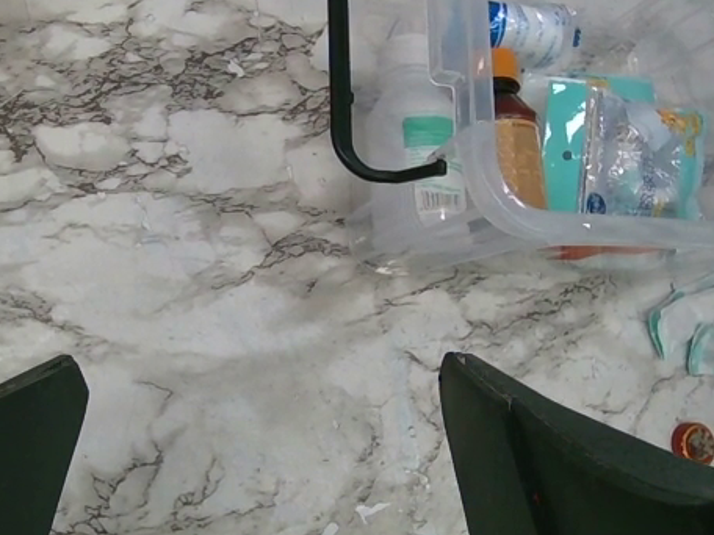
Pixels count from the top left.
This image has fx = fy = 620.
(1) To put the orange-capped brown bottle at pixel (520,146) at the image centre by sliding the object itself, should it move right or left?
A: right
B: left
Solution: B
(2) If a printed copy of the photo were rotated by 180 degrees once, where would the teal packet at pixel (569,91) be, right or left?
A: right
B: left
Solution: B
